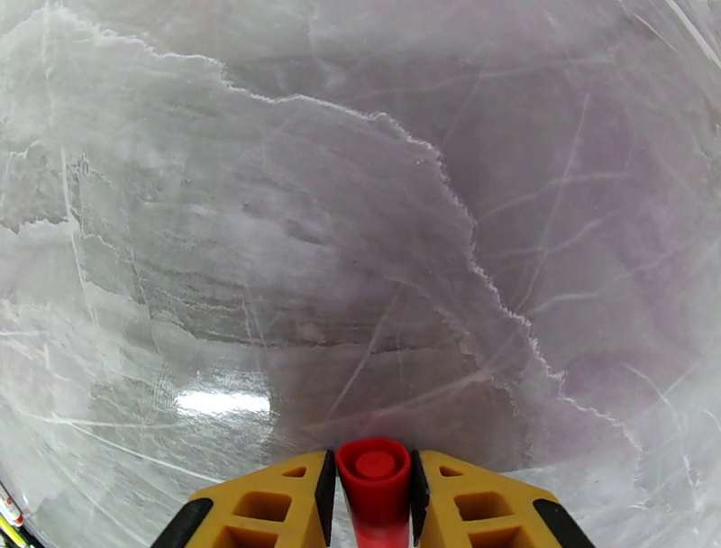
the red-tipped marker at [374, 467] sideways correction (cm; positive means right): -0.1
